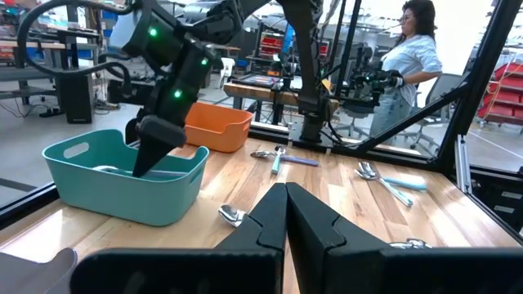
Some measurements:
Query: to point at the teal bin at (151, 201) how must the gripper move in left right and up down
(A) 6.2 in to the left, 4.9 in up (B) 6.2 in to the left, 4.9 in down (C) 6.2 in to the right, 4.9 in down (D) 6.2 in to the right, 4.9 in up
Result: (B) 6.2 in to the left, 4.9 in down
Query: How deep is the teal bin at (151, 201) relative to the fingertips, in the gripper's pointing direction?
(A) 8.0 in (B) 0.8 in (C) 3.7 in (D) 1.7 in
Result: (A) 8.0 in
